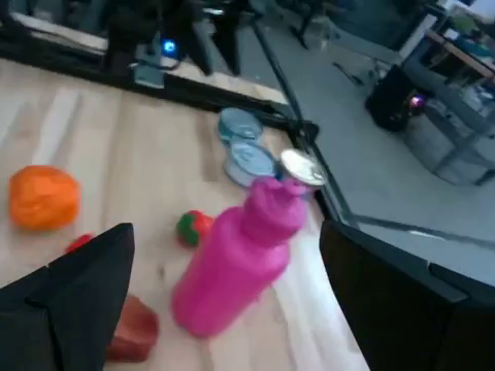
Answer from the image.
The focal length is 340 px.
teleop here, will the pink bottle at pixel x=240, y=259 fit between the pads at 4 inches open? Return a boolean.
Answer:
true
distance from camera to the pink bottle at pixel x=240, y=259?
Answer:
roughly 0.260 metres
